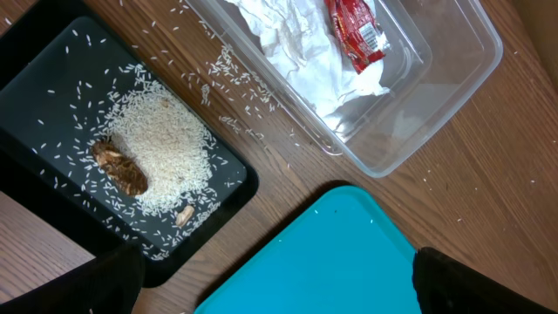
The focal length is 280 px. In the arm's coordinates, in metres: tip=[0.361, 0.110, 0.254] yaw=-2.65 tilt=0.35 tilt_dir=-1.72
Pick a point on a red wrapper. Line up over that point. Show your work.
Red wrapper: at (359, 34)
Going straight down, the gripper lands at: (234, 149)
Error right in the image: about 0.137 m
Error up in the image: about 0.132 m
Image right, in the arm's axes = (cos(yaw), sin(yaw)) = (cos(-2.65), sin(-2.65)) = (-0.882, -0.472)
Image up, in the arm's axes = (-sin(yaw), cos(yaw)) = (0.472, -0.882)
Move = error right * image right + error up * image up = 0.137 * (-0.882, -0.472) + 0.132 * (0.472, -0.882) = (-0.059, -0.181) m
Goal = tip + move = (0.361, 0.110) + (-0.059, -0.181) = (0.302, -0.071) m
Distance to move = sqrt((-0.059)^2 + (-0.181)^2) = 0.190 m
Lined up before moving (within 0.02 m)? 0.190 >= 0.02, so no
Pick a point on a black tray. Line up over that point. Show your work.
Black tray: at (44, 69)
Going straight down, the gripper lands at: (234, 149)
Error right in the image: about -0.189 m
Error up in the image: about 0.085 m
Image right, in the arm's axes = (cos(yaw), sin(yaw)) = (cos(-2.65), sin(-2.65)) = (-0.882, -0.472)
Image up, in the arm's axes = (-sin(yaw), cos(yaw)) = (0.472, -0.882)
Move = error right * image right + error up * image up = -0.189 * (-0.882, -0.472) + 0.085 * (0.472, -0.882) = (0.207, 0.014) m
Goal = tip + move = (0.361, 0.110) + (0.207, 0.014) = (0.568, 0.124) m
Distance to move = sqrt(0.207^2 + 0.014^2) = 0.207 m
Lined up before moving (within 0.02 m)? 0.207 >= 0.02, so no
